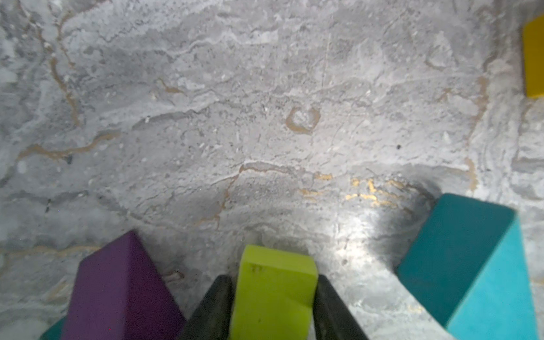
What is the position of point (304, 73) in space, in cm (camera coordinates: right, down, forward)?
(1.4, -3.8, 9.0)

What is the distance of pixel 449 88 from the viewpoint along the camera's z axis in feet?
0.293

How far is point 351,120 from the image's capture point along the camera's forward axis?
0.300 feet

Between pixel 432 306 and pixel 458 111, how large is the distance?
7.2cm

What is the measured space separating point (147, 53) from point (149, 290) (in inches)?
3.53

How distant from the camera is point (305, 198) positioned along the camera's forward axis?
94 mm

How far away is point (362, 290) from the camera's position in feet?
0.320

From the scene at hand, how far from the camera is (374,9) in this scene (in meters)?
0.088

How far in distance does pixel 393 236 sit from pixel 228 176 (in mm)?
76

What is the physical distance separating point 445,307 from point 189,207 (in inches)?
3.90

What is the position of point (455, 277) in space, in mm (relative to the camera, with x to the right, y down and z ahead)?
(61, 33, 73)

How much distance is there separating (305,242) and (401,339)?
0.196 ft

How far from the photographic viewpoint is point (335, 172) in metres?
0.093

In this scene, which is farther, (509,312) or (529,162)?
(529,162)

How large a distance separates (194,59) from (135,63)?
25 millimetres

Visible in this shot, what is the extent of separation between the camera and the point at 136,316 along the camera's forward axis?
0.074 meters

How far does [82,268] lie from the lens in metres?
0.090

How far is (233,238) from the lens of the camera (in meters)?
0.097

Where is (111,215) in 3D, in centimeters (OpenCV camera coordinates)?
(-7.1, 1.9, 9.7)

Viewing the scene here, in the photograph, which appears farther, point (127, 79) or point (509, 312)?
point (127, 79)
